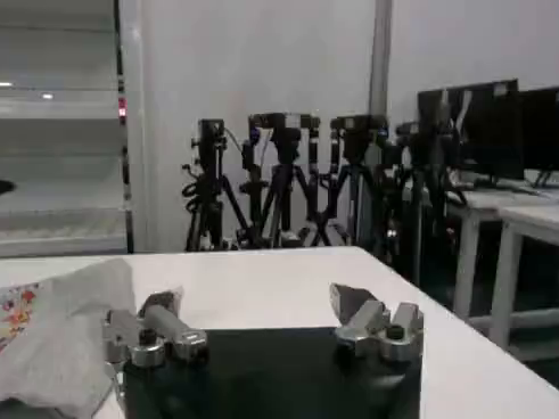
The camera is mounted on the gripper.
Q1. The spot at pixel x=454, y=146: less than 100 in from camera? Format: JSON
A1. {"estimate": true}

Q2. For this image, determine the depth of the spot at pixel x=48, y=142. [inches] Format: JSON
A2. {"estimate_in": 50.4}

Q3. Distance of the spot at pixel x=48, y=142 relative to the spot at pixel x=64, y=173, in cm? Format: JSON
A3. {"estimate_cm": 11.9}

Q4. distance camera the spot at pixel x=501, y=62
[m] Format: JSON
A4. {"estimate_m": 1.972}

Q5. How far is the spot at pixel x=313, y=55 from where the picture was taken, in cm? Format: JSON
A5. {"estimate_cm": 173.9}

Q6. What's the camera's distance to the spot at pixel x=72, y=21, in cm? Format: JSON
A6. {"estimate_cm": 125.9}

